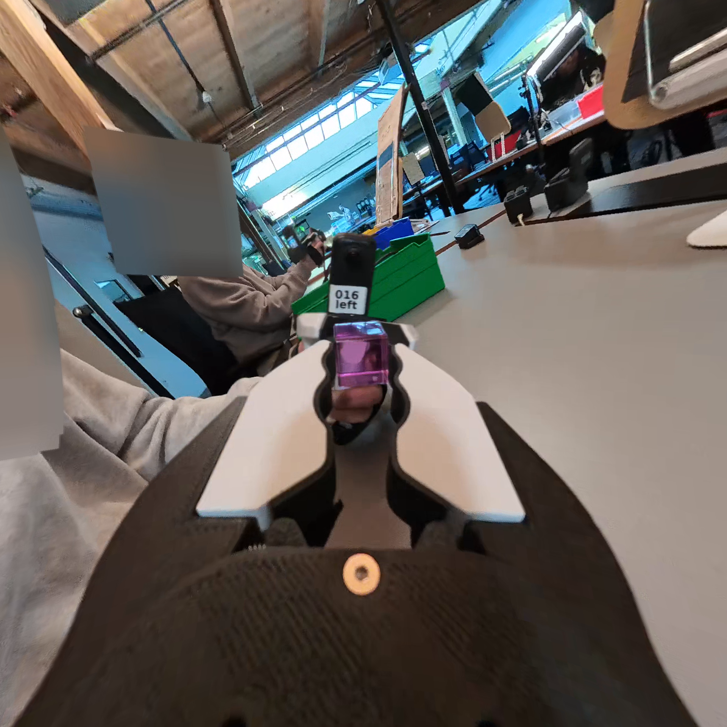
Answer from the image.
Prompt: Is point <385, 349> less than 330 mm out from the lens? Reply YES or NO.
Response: YES.

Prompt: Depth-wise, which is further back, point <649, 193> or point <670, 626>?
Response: point <649, 193>

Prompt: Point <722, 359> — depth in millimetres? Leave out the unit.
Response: 189

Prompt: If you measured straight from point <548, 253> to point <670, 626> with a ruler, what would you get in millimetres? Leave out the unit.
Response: 457

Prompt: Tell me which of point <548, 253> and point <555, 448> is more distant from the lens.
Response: point <548, 253>

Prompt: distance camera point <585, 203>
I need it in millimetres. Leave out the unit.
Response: 552

